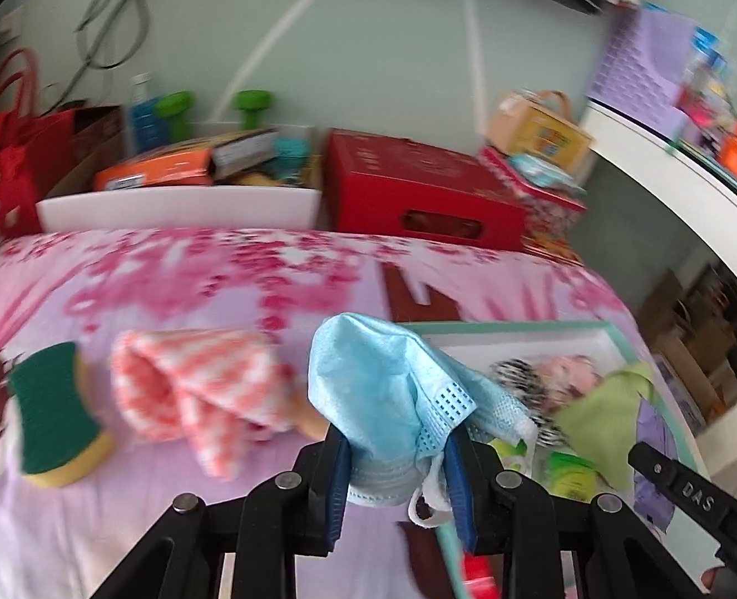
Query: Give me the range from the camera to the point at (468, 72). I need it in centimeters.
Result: 57.8 cm
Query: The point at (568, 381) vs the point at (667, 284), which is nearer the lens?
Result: the point at (568, 381)
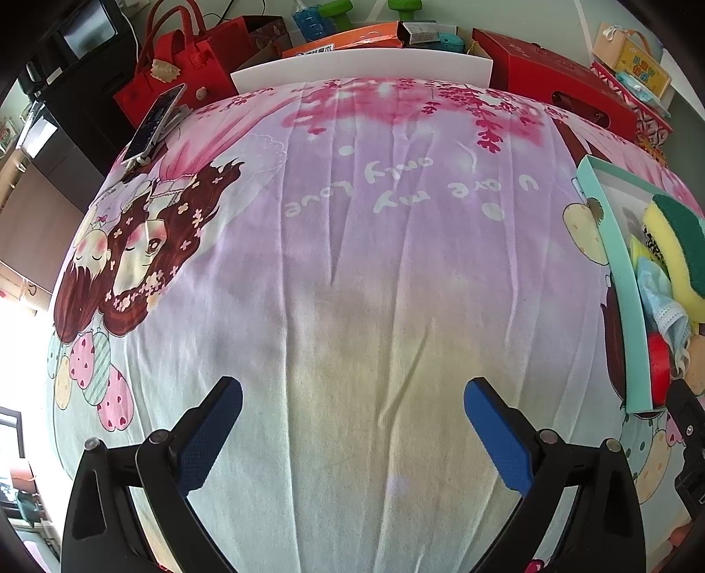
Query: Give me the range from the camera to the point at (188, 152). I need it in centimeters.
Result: 25.7 cm
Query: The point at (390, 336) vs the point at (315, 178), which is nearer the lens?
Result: the point at (390, 336)
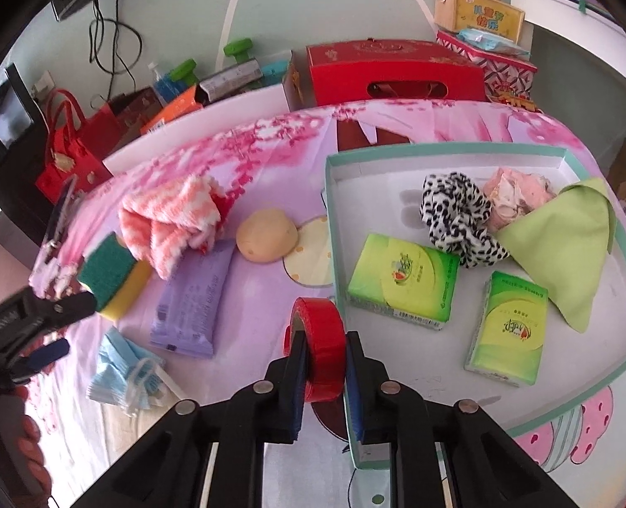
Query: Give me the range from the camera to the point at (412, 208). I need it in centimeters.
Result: 20.0 cm
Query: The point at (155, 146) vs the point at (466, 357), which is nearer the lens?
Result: the point at (466, 357)
